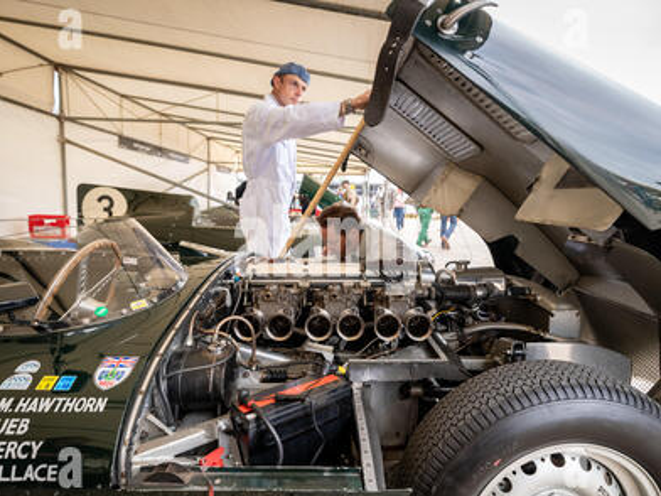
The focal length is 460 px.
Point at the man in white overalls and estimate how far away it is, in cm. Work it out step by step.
Location: (280, 154)
Opposite edges: (250, 252), (306, 70)
Apparent size = sqrt((306 - 250)**2 + (252 - 70)**2) = 190 px
Physical size ~ 89.5 cm
Distance = focal length * physical size / apparent size = 460 * 89.5 / 190 = 216.7 cm
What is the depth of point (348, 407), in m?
1.163
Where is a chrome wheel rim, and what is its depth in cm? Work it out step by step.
Location: (572, 479)
Opposite edges: (481, 491), (651, 478)
Apparent size = sqrt((651 - 481)**2 + (491 - 478)**2) = 170 px
Physical size ~ 38.2 cm
Distance = focal length * physical size / apparent size = 460 * 38.2 / 170 = 103.4 cm
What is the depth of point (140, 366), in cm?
101.0
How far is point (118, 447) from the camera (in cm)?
90.8
